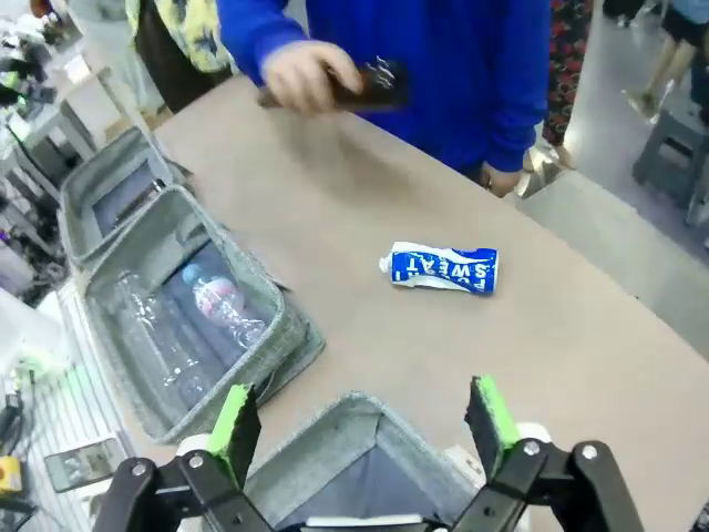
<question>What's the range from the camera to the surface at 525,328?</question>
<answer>43.2 cm</answer>
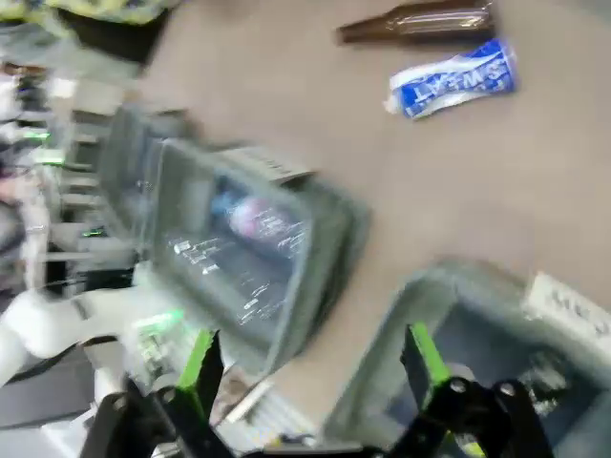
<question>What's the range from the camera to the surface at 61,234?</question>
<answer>185.8 cm</answer>
